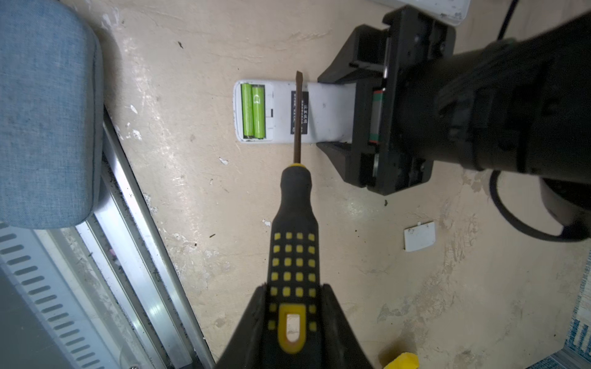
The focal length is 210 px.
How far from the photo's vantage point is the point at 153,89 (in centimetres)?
18.4

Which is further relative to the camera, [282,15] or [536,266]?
[536,266]

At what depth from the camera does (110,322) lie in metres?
0.23

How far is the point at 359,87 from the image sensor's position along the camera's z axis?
13.5 centimetres

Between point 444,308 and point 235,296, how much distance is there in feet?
1.15

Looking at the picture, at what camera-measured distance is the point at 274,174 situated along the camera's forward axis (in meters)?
0.23

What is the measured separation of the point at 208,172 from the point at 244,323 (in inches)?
6.79

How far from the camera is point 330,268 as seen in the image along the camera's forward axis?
0.28m

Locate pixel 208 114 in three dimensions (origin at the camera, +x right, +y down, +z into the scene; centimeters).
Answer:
(-8.0, -6.0, 19.9)

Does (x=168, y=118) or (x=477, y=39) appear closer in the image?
(x=168, y=118)

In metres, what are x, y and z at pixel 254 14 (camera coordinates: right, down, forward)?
(-0.034, -0.141, 0.187)

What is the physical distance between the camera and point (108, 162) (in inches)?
7.55

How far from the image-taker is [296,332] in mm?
65

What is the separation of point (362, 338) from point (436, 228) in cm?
19.6

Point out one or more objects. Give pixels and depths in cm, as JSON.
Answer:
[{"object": "remote control", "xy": [322, 111], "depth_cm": 20.5}]

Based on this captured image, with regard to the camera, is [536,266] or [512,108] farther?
[536,266]

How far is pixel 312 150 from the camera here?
0.23 m

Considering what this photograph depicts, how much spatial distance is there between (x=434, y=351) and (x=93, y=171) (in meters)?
0.56
